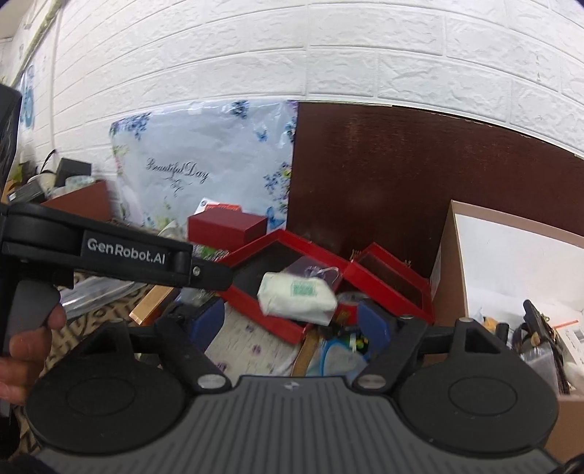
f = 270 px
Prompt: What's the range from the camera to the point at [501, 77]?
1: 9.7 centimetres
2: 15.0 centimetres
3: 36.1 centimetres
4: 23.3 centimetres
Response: 4

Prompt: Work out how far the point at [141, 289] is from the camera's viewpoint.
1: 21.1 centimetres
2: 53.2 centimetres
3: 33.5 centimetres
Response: 3

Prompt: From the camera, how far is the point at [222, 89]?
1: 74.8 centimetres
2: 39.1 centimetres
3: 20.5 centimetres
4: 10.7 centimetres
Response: 2

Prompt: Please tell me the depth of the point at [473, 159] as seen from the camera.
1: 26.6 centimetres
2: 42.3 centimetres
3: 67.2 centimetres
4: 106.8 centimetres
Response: 1

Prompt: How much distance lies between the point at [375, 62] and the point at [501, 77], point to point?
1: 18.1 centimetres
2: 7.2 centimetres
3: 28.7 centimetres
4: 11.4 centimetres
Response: 1

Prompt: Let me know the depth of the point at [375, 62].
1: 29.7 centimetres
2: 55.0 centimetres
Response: 1

